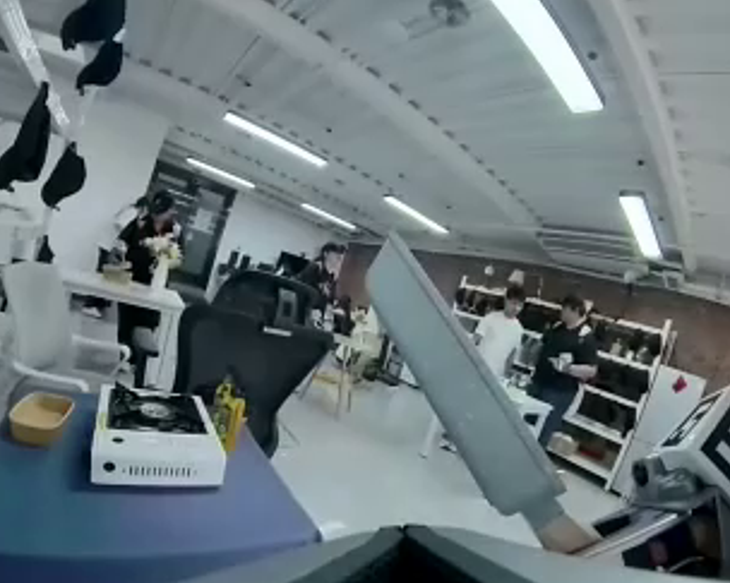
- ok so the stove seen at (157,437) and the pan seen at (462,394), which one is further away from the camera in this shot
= stove
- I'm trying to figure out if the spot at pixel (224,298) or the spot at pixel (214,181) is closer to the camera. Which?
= spot at pixel (224,298)
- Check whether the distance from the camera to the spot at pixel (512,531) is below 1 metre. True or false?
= False.
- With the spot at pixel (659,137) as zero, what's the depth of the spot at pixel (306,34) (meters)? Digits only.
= 0.60
